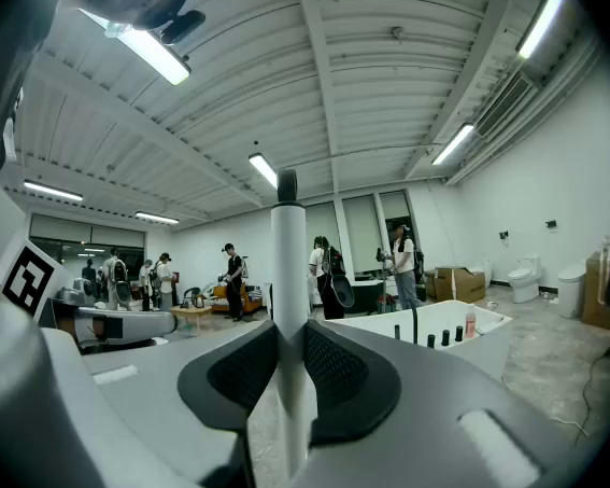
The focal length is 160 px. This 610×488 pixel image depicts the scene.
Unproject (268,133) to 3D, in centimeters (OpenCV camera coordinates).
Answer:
(-46.5, -146.8, 184.3)

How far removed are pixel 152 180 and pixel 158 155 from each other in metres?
0.806

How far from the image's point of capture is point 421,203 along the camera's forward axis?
345.2 cm

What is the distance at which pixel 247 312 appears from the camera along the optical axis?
341.4cm

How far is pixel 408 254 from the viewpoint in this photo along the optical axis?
6.322ft

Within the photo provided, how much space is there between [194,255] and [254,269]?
2.130m

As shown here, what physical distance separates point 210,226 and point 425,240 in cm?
573.1

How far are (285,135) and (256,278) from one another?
3305 mm

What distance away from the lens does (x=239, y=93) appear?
1175mm

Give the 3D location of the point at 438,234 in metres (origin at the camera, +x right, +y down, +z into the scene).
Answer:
(3.171, -0.202, 3.299)

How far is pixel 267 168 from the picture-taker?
215.6 centimetres

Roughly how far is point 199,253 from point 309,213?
3.461 m

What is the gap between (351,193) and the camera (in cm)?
386.4

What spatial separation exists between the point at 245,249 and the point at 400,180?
4224 millimetres

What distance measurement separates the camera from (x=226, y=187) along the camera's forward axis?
10.018 ft

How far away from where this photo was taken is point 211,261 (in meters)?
4.227

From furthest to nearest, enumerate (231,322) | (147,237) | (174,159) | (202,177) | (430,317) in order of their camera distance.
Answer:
(147,237) → (231,322) → (202,177) → (174,159) → (430,317)

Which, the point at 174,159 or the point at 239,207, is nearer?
the point at 174,159

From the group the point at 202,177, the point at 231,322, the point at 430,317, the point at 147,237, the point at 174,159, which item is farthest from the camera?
the point at 147,237

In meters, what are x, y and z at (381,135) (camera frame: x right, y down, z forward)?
(1.233, -1.691, 2.152)

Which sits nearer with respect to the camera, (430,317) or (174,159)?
(430,317)

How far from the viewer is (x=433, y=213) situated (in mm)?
3369

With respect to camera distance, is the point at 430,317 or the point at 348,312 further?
the point at 348,312
